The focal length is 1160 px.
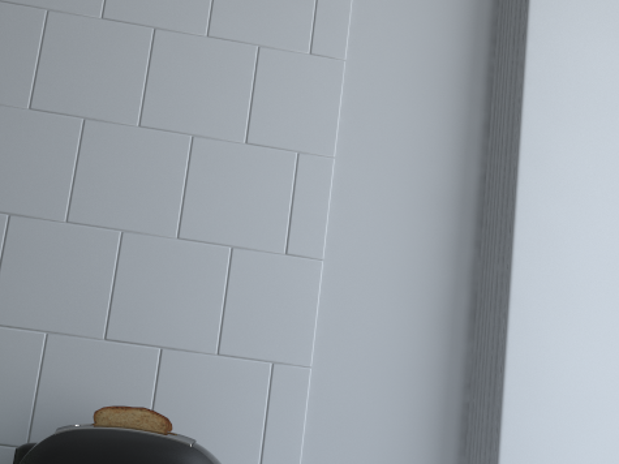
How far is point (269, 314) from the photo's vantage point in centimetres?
175

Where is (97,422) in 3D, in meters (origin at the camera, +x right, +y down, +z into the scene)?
(-0.28, 0.25, 1.51)

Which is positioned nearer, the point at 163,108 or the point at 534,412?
the point at 534,412

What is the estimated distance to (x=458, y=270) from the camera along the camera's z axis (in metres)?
1.82

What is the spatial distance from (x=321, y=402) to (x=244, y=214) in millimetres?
309

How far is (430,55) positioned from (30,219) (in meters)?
0.69

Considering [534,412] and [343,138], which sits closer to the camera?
[534,412]

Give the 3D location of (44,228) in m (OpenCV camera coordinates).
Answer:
(-0.39, 0.00, 1.73)

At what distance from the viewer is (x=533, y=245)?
175cm

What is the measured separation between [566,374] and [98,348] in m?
0.69

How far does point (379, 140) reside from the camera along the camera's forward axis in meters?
1.85

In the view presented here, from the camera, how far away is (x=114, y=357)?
5.57ft

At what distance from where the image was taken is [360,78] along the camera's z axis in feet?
6.12

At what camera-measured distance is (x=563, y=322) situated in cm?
173

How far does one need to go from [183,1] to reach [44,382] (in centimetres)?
63

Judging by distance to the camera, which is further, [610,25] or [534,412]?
[610,25]

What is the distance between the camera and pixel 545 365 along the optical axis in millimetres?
1709

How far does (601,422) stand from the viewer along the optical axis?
1703 millimetres

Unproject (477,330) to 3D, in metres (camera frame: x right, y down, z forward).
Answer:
(0.26, 0.15, 1.78)

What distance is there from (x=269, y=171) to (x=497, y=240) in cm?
37

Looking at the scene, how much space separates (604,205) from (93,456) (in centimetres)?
86
